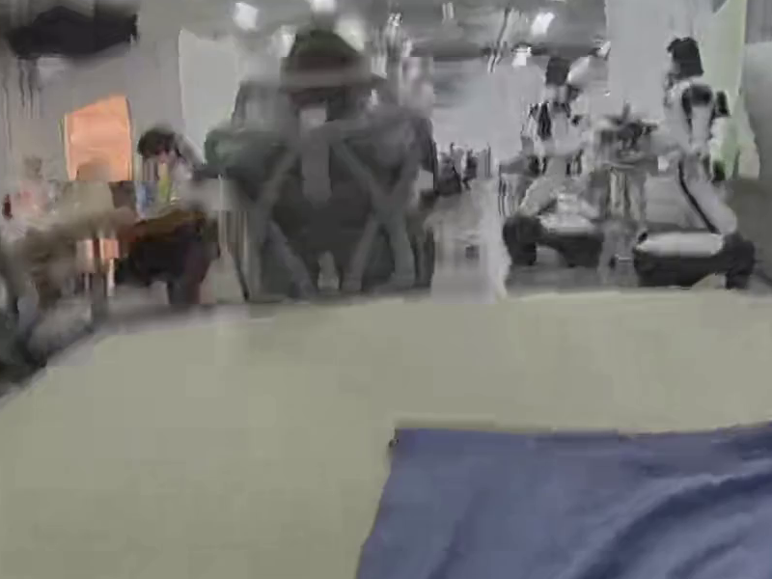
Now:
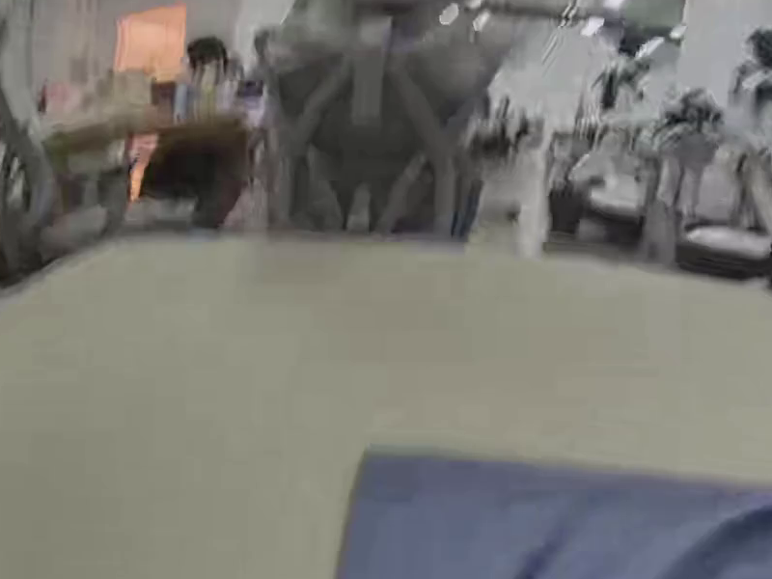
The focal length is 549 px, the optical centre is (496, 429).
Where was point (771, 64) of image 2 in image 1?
[692, 69]
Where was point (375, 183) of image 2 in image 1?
[337, 249]
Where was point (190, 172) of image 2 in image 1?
[159, 258]
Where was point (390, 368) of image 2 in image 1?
[378, 412]
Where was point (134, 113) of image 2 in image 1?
[97, 212]
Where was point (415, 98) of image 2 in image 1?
[360, 171]
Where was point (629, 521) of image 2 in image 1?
[586, 499]
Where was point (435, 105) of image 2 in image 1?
[379, 176]
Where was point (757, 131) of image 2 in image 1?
[690, 135]
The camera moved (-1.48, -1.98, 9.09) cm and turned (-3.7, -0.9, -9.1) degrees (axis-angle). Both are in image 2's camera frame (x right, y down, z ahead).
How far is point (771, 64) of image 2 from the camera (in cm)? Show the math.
In image 1: (692, 69)
Lens distortion: too large to triangulate
Depth ≈ 231.8 cm
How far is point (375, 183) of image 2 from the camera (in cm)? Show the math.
In image 1: (337, 249)
Lens distortion: too large to triangulate
Depth ≈ 116.0 cm
